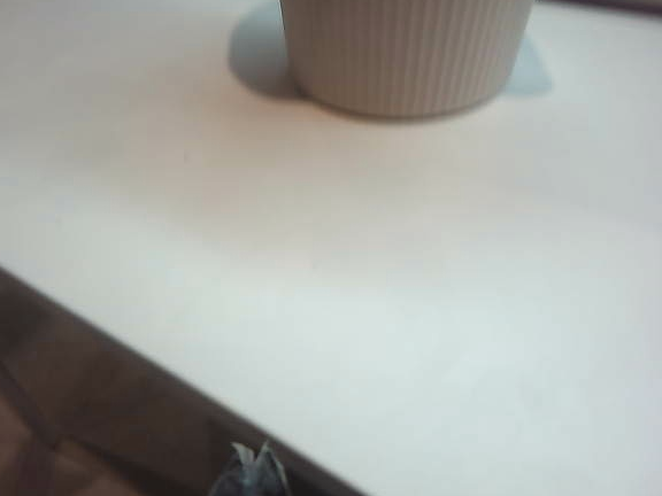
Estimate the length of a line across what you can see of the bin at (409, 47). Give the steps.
True size ≈ 17.8 cm
Edge pixels: (287, 52), (517, 52)
Size in pixels = 517 − 287 = 230 px
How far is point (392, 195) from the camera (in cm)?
34.0
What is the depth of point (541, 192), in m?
0.33
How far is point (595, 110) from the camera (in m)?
0.40
